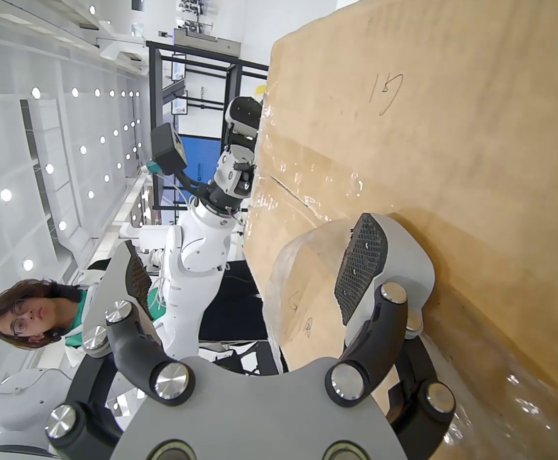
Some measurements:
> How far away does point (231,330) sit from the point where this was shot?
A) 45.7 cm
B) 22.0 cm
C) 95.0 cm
C
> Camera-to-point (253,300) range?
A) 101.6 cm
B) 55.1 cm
A
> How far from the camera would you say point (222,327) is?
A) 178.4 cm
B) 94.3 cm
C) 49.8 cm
B
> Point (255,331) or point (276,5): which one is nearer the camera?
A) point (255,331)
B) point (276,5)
A
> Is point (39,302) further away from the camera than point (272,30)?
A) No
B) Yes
A
